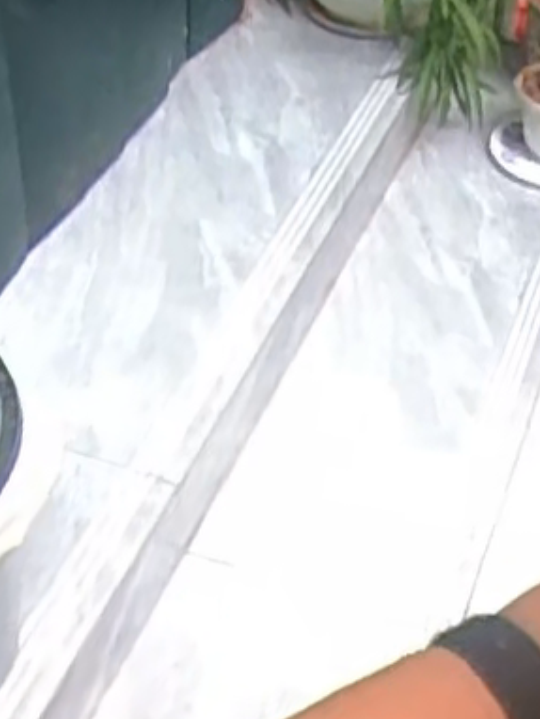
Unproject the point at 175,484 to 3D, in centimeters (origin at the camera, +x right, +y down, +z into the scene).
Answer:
(-9.0, 12.0, 116.8)

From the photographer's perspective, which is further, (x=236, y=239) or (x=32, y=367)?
(x=236, y=239)

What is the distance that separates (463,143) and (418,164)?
9.2 cm

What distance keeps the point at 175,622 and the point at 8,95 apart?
0.57m

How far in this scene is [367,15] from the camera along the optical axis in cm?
168.4

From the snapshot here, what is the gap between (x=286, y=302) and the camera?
1375 millimetres

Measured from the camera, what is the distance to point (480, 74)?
5.681 feet

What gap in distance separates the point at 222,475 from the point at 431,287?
434mm

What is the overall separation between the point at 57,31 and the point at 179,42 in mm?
351

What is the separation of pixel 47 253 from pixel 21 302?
0.07 metres

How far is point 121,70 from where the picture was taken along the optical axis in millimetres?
1505

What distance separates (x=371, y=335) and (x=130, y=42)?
0.48m

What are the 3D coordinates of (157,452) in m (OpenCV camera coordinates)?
(-0.111, 0.091, 1.197)

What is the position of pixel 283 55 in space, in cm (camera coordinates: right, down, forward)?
(1.9, -44.2, 171.5)

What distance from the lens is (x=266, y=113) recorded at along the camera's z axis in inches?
63.09

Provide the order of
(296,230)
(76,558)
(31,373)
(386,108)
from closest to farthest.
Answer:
(76,558)
(31,373)
(296,230)
(386,108)

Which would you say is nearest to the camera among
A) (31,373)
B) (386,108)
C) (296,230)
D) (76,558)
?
(76,558)

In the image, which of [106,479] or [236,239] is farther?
[236,239]

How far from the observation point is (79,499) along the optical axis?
3.779 feet

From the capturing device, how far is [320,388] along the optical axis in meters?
1.40

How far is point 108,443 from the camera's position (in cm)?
120.9

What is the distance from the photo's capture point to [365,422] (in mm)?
1393

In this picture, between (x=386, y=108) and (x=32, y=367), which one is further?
(x=386, y=108)
